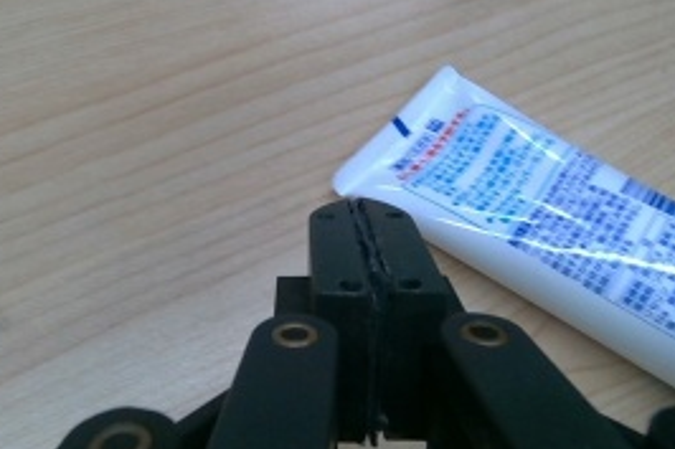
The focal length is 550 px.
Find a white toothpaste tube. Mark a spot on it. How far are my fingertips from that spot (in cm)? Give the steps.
Where the fingertips would meet: pixel (344, 252), depth ≈ 11.4 cm
White toothpaste tube: pixel (661, 282), depth ≈ 13.6 cm
Forward = object depth − fingertip depth = 13.6 − 11.4 = 2.2 cm
Right of the fingertips ≈ 8.1 cm
Down from the fingertips ≈ 0.9 cm
Distance = √(forward² + right² + down²) = √(2.2² + 8.1² + 0.9²) = 8.4 cm
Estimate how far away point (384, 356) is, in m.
0.08
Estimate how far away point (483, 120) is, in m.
0.17
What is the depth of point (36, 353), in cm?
14.3
